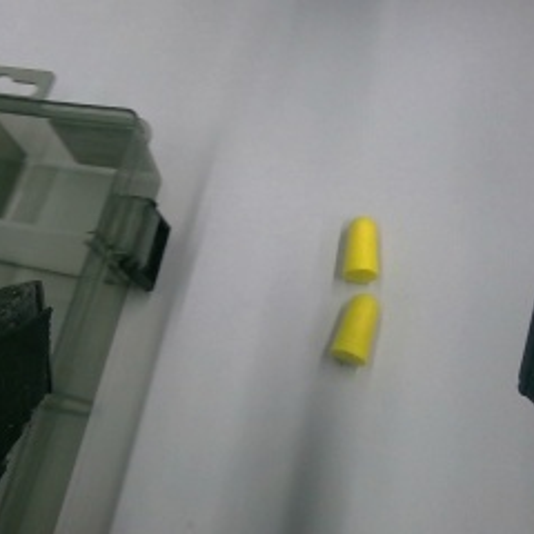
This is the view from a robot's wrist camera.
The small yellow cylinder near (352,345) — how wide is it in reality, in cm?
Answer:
1.3 cm.
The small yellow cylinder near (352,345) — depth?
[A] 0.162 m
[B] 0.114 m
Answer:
[A] 0.162 m
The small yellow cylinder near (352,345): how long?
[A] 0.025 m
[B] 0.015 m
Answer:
[A] 0.025 m
